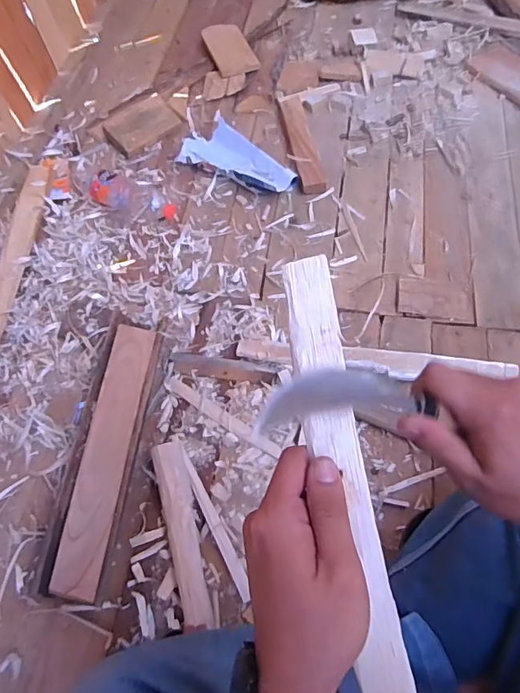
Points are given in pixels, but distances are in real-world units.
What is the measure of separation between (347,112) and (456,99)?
0.824 feet

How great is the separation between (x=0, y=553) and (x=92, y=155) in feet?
2.623

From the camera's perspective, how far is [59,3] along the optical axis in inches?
46.46

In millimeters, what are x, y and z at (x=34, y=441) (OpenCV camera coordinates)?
(-343, 145, 761)

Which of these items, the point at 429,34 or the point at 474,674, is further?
the point at 429,34

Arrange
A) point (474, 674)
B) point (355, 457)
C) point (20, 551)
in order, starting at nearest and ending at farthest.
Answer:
point (355, 457) < point (474, 674) < point (20, 551)

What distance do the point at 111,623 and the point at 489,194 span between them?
992 mm

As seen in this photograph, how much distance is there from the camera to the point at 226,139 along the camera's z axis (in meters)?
1.050

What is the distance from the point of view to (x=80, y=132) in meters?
1.112

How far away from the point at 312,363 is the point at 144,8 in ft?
4.753

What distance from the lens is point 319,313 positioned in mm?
285

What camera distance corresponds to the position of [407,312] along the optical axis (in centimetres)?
85.7

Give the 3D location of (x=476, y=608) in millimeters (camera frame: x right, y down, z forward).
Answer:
(217, 264, 493)

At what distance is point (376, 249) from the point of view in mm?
931

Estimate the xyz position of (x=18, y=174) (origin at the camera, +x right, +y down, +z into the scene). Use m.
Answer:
(-0.491, -0.350, 1.020)

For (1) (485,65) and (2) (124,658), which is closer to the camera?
(2) (124,658)

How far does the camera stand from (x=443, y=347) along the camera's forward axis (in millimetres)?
819

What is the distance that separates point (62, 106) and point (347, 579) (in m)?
1.227

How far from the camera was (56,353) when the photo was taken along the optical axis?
82.9 centimetres

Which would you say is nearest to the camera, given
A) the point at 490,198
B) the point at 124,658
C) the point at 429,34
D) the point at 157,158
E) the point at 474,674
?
the point at 124,658

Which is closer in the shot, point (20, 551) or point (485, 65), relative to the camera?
point (20, 551)

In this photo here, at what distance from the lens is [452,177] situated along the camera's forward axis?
1017 millimetres

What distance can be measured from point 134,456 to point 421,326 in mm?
510
